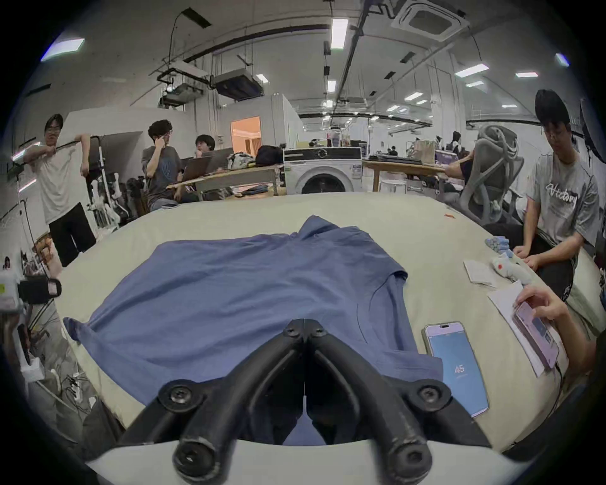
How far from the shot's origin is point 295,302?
26.9 cm

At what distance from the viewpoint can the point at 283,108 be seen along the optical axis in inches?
193.33

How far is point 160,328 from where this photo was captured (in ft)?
0.686

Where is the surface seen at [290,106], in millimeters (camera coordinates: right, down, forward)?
(-484, -5186, 5558)

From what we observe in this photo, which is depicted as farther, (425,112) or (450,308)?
(425,112)

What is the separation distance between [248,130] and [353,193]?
19.874ft

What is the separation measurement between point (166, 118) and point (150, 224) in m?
5.553

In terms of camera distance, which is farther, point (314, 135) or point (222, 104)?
point (314, 135)

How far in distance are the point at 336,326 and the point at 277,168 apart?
3.872 feet

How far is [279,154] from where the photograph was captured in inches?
49.97

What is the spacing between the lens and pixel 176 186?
1.204m

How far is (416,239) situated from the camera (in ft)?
1.440

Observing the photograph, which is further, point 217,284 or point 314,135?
point 314,135

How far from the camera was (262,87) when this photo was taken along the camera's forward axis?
4.601 m

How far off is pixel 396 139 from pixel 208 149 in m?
7.942

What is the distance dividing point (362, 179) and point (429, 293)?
1.190 m

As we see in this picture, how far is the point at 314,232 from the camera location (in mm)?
456

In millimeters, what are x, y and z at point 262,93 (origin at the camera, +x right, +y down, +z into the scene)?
(-1420, -5220, 4778)

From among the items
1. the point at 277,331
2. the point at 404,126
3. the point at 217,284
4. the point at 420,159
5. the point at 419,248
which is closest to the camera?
the point at 277,331

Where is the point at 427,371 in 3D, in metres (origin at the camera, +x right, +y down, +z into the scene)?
(0.141, 0.146, 0.135)

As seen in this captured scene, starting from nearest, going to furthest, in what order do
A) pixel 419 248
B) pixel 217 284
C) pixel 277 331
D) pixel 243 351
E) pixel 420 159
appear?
1. pixel 243 351
2. pixel 277 331
3. pixel 217 284
4. pixel 419 248
5. pixel 420 159

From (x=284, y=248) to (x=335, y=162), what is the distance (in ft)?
3.415

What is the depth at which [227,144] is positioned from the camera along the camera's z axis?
17.686ft
